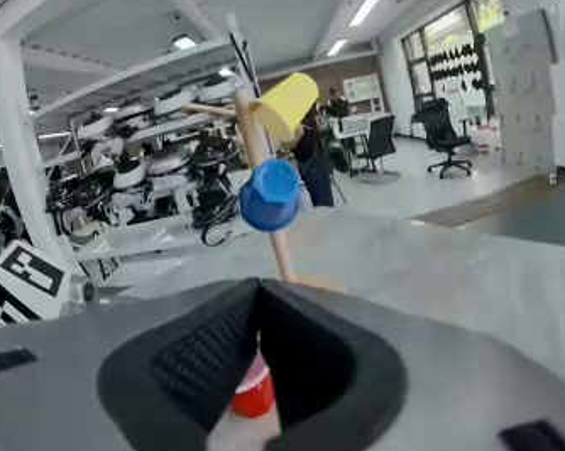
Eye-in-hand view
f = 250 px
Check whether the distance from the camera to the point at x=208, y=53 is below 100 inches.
Yes.
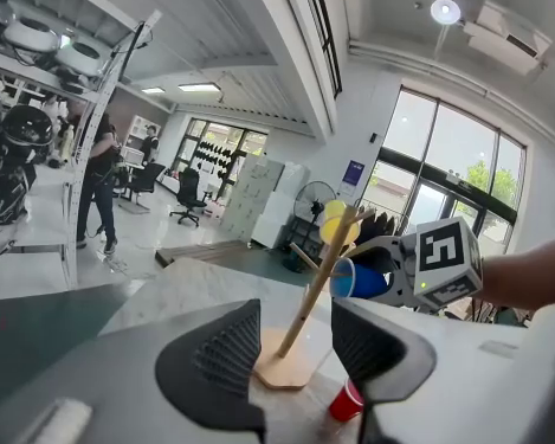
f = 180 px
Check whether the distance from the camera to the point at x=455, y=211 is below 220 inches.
Yes.
